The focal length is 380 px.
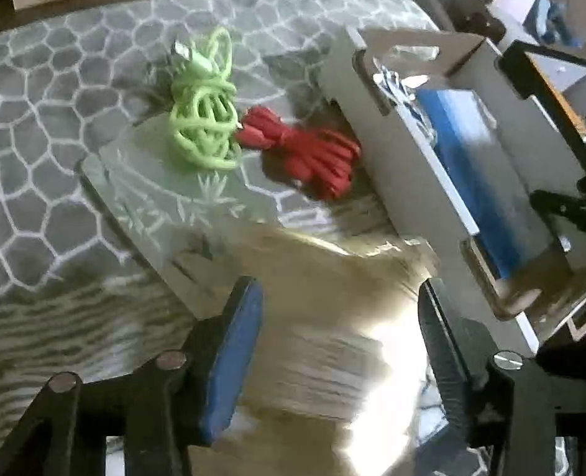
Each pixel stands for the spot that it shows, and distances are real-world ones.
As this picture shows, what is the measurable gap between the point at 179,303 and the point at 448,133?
0.796ft

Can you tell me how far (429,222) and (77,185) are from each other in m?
0.22

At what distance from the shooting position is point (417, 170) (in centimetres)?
21.9

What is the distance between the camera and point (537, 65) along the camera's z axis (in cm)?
42.2

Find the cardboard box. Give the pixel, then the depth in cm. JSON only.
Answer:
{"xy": [404, 144], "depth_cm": 22.1}

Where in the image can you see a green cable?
[206,107]

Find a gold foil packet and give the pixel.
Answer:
[336, 361]

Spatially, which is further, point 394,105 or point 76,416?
point 394,105

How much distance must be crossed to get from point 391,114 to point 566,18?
1486 mm

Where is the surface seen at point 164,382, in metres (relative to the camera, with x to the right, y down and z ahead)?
(-0.028, 0.031, 0.075)

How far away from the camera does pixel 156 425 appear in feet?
0.21

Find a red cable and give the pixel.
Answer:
(311, 153)

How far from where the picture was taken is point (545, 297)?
266mm

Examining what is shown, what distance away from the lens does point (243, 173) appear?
0.814ft

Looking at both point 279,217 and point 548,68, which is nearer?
point 279,217

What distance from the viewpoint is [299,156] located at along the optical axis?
0.784 ft

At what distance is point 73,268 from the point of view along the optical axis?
0.20m

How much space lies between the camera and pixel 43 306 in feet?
0.60

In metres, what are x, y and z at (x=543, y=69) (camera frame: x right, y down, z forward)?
(0.366, -0.242, 0.437)

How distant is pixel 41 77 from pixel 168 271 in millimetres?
182
